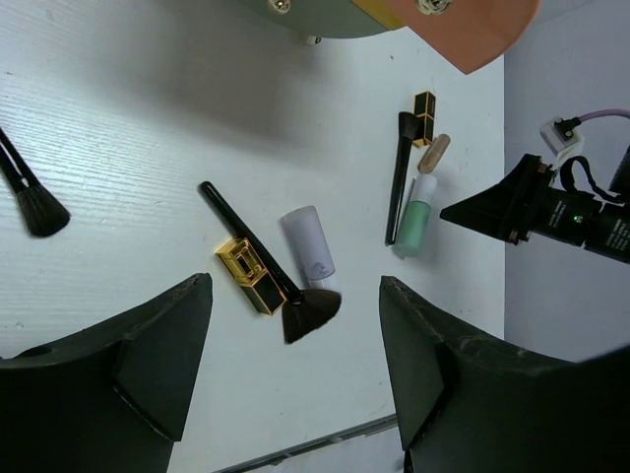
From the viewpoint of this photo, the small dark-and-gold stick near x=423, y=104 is 54.9 centimeters away.
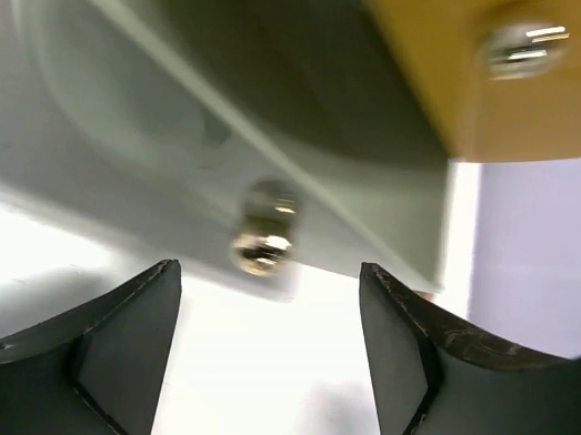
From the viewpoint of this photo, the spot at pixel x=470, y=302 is 70.3 centimeters away.
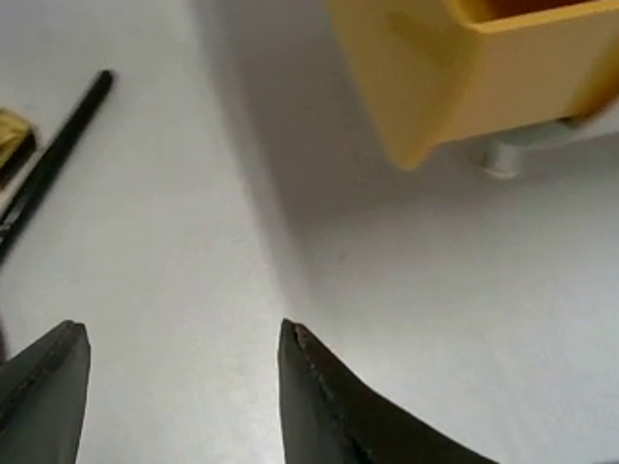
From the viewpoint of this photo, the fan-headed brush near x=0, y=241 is 34.2 centimeters away.
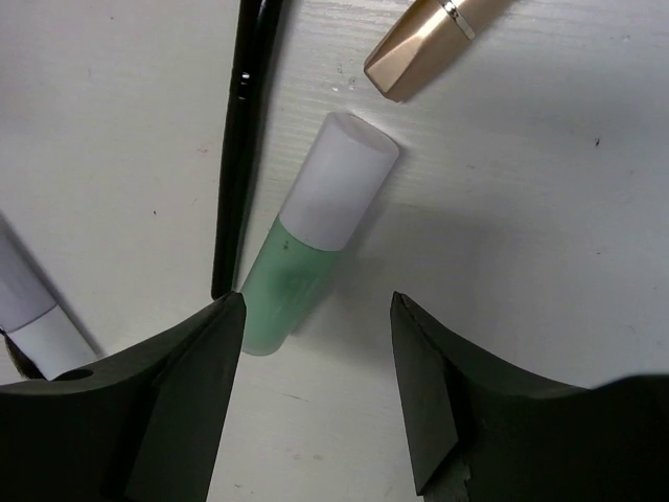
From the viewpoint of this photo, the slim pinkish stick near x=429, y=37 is 12.9 centimeters away.
